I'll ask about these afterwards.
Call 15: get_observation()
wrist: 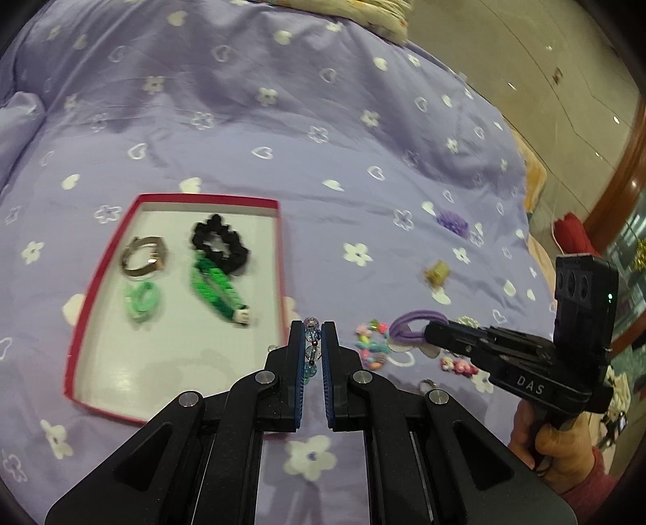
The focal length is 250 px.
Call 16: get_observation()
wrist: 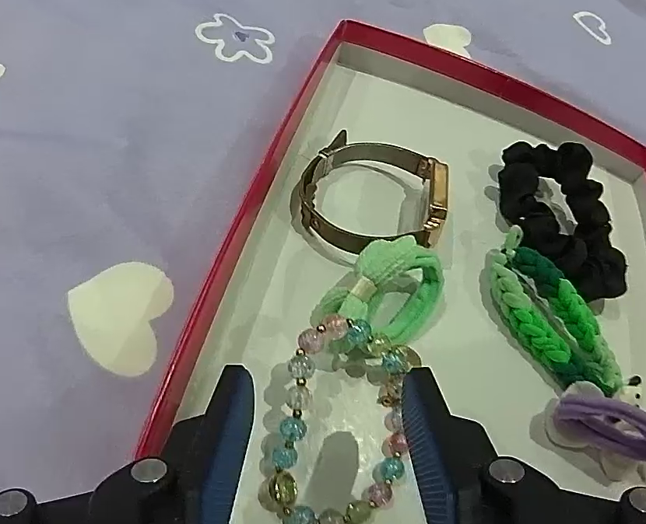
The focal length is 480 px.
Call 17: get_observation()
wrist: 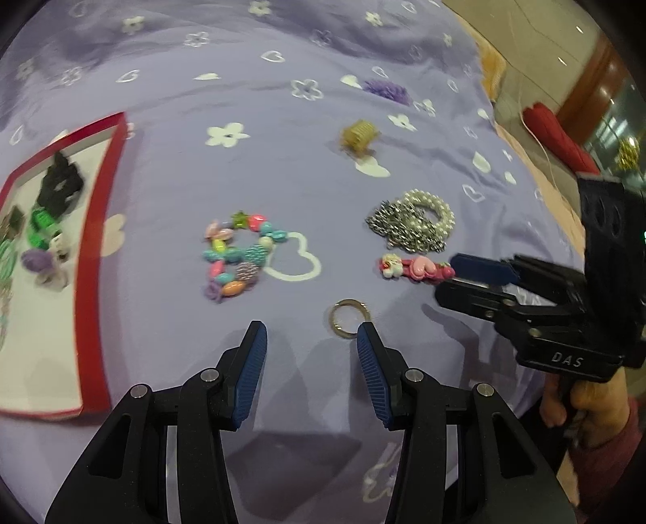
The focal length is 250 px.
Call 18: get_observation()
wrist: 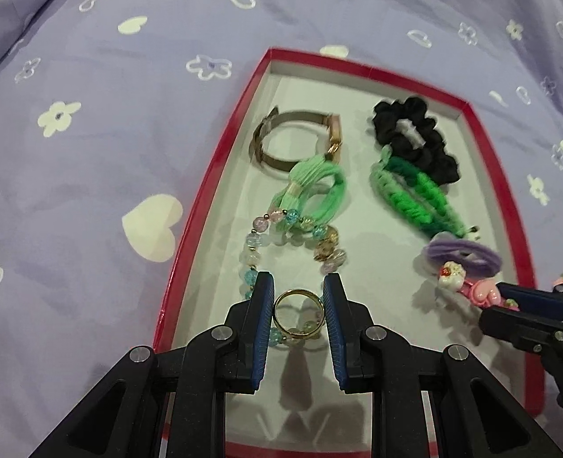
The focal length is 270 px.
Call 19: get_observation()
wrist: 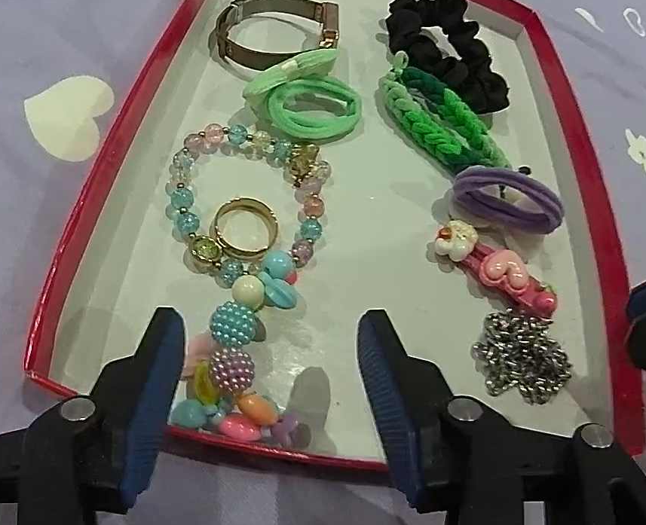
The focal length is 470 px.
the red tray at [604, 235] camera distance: 195 mm.
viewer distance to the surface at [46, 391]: 116 mm.
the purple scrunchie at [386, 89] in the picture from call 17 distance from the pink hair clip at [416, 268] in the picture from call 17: 322 mm.
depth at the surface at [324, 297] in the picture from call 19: 165 mm.
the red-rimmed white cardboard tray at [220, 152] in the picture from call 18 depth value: 153 mm.
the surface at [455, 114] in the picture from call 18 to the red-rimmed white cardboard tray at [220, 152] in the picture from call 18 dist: 246 mm.
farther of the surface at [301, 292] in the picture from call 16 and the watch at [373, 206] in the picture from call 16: The watch at [373, 206] in the picture from call 16.
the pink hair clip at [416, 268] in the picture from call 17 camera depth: 165 mm.
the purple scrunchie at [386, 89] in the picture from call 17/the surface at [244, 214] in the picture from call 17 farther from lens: The purple scrunchie at [386, 89] in the picture from call 17.
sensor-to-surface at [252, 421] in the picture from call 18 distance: 107 mm.
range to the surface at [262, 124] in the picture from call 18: 184 mm.
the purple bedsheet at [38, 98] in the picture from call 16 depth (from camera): 182 mm.
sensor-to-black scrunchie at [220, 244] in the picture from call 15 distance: 297 mm.
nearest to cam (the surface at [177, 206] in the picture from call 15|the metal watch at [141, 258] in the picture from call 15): The metal watch at [141, 258] in the picture from call 15.
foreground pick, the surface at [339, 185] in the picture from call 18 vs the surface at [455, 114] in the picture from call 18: The surface at [339, 185] in the picture from call 18.
